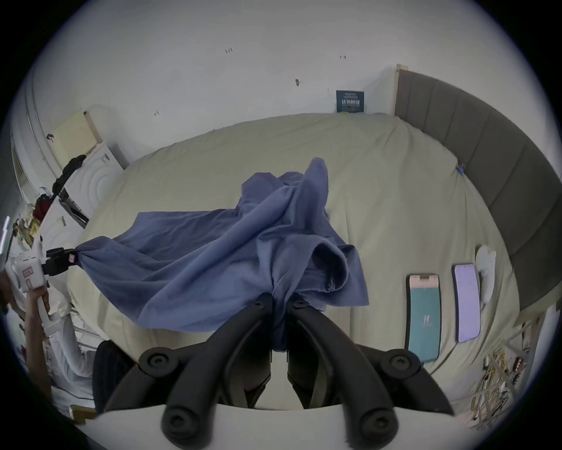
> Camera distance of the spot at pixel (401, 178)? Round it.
36cm
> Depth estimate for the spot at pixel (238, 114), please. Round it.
88cm
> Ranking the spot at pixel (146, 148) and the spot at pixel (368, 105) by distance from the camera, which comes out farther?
the spot at pixel (146, 148)
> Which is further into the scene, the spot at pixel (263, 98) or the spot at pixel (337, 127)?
the spot at pixel (263, 98)
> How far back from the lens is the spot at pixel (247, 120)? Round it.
91cm
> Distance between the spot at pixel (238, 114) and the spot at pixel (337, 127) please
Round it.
64cm
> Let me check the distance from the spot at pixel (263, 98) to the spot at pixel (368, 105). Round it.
65cm
